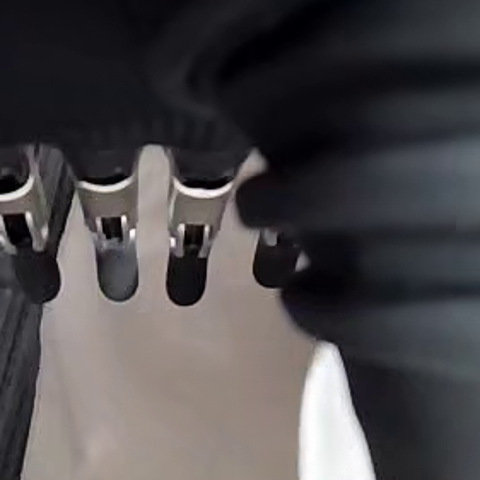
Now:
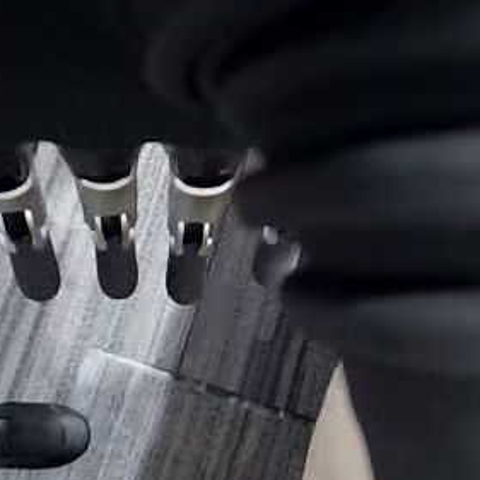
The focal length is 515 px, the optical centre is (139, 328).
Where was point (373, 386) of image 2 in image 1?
on the gripper
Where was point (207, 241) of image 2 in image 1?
on the gripper
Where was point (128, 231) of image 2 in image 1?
on the gripper
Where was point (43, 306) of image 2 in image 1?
out of view
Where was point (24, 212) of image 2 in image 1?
on the gripper
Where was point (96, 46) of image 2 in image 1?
on the gripper
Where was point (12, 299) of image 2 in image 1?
out of view
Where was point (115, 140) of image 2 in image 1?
on the gripper
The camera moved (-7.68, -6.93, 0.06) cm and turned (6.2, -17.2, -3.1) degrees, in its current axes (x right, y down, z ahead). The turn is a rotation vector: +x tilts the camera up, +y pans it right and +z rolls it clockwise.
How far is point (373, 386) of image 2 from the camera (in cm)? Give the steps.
Same point in image 1: it moves with the camera, so can't triangulate
Estimated depth ≈ 6.7 cm
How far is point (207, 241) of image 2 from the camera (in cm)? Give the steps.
Same point in image 1: it moves with the camera, so can't triangulate
Estimated depth ≈ 15.4 cm
